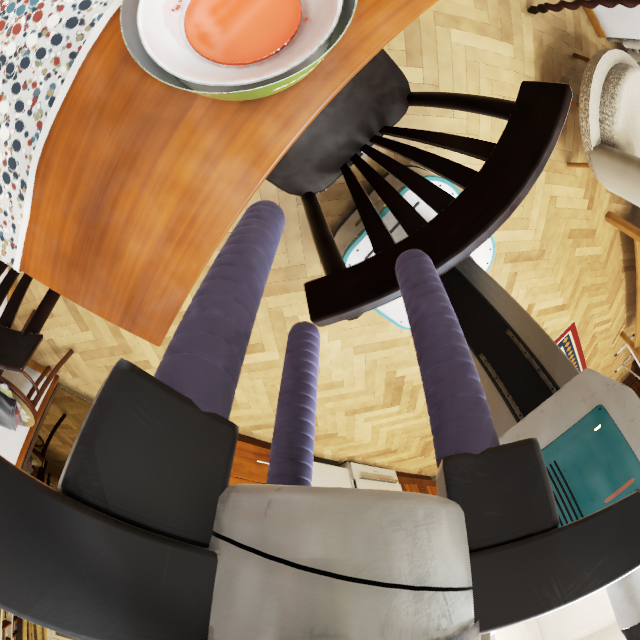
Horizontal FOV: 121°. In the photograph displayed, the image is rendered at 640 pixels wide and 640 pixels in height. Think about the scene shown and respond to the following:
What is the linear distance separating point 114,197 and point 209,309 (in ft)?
0.992

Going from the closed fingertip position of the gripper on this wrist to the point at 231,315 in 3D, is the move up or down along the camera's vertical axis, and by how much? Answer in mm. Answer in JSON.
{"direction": "down", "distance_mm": 22}

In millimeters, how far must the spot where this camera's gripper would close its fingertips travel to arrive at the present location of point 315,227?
368

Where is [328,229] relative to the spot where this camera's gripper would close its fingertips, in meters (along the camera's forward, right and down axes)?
(0.340, 0.010, -0.124)

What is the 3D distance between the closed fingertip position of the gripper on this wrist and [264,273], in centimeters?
5.9

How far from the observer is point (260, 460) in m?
1.730

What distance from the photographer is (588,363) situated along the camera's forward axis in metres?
2.220

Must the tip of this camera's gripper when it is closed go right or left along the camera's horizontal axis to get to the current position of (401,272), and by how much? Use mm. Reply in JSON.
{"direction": "right", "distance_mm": 29}

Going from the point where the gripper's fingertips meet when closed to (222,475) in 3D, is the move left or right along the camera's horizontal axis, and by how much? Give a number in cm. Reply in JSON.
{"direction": "left", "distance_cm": 2.0}

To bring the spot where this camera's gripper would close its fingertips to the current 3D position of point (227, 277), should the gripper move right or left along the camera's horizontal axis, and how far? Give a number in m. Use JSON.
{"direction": "left", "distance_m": 0.026}

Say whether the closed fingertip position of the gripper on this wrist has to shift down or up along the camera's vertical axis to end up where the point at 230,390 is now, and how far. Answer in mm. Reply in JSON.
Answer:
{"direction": "down", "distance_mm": 37}

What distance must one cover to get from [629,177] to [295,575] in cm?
127.3

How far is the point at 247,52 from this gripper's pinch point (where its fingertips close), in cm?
21.0

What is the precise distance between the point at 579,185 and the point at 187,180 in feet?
5.921

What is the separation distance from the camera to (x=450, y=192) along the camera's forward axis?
817 mm

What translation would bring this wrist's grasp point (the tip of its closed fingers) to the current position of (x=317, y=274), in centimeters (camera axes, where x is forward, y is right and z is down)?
(109.4, -1.4, -16.3)

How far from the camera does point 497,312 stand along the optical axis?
0.730m

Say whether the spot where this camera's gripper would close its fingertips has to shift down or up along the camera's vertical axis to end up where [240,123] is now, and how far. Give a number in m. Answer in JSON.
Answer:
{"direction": "up", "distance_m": 0.162}

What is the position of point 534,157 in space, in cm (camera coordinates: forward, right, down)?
(25.0, 24.4, -18.5)

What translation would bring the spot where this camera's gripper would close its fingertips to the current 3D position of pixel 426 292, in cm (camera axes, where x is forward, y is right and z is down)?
(-3.8, 3.3, 1.4)
